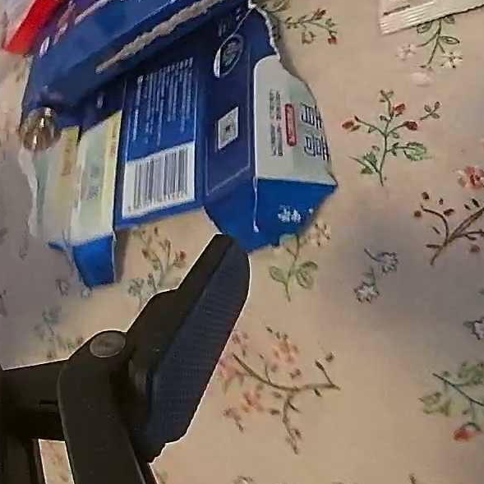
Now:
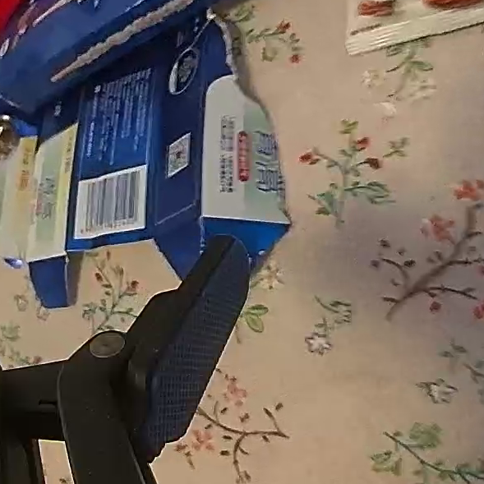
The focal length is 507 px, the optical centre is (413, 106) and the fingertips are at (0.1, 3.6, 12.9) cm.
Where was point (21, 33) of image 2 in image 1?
[62, 31]
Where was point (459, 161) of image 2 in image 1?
out of view
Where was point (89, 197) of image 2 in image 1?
[137, 176]
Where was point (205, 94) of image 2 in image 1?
[252, 71]
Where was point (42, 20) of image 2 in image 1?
[82, 18]
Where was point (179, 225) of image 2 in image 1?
[231, 190]
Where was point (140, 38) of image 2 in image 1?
[184, 28]
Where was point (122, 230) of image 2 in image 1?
[171, 203]
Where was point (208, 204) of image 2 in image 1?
[261, 167]
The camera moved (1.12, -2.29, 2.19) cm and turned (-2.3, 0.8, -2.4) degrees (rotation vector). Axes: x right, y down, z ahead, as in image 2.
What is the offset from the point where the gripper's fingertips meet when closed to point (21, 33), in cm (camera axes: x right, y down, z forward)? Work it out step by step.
Same point in image 1: (62, 31)
Lens distortion: significant, but it mostly cancels in the depth
Without the rotation = (62, 31) rotated by (2.3, -0.8, 2.4) degrees = (53, -6)
Parallax in y = -6 − 33 = -39 px
Pixels from centre = -6 − 106 = -112 px
Depth = (focal length × move down − pixels from centre × move ahead) / parallax = (507 × (-2.29) − (-112) × 2.19) / (-39) = (-1161.03 − (-245.28)) / (-39) = -915.75 / (-39) = 23.5 cm
Right of the camera ≈ -23.5 cm
Down from the camera ≈ -4.4 cm
From the fingertips = (right, down, depth) − fingertips = (-23.5, -4.4, 23.5) − (0.1, 3.6, 12.9) = (-23.6, -8.0, 10.6) cm
Between the fingers? no
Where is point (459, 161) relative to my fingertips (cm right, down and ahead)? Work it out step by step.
Same point in image 1: out of view, so can't triangulate
Estimated depth ≈ 19.2 cm
Right of the camera = (x − centre x) × depth / focal length = (459 − 413) × 19.2 / 507 = 1.7 cm
Down from the camera = (y − centre y) × depth / focal length = (161 − 106) × 19.2 / 507 = 2.1 cm
From the fingertips = (right, down, depth) − fingertips = (1.7, 2.1, 19.2) − (0.1, 3.6, 12.9) = (1.6, -1.5, 6.3) cm
Between the fingers? no
